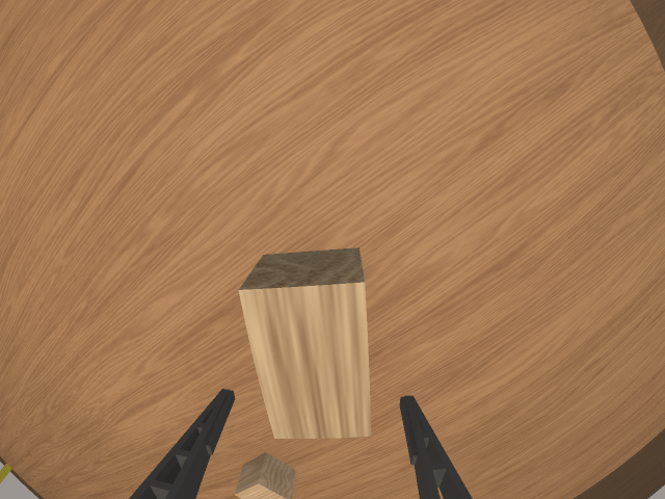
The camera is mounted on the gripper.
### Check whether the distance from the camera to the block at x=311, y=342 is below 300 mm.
yes

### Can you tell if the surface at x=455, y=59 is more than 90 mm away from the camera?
yes

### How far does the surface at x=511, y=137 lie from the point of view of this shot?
approximately 189 mm

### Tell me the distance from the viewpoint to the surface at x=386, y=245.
approximately 212 mm

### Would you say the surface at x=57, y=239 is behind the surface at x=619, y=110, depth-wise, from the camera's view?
yes

